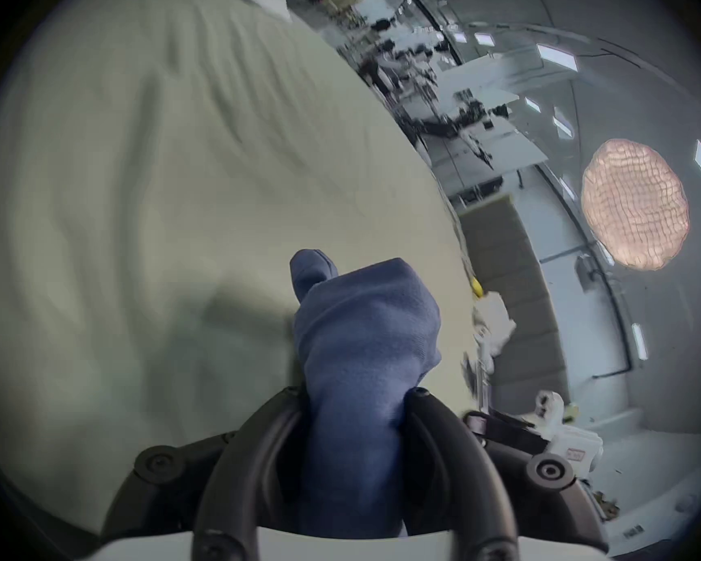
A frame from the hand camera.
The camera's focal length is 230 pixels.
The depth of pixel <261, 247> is 189 millimetres.
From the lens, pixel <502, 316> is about 791 millimetres away.
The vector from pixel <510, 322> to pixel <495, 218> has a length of 597 millimetres.
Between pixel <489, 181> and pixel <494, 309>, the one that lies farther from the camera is pixel <489, 181>.
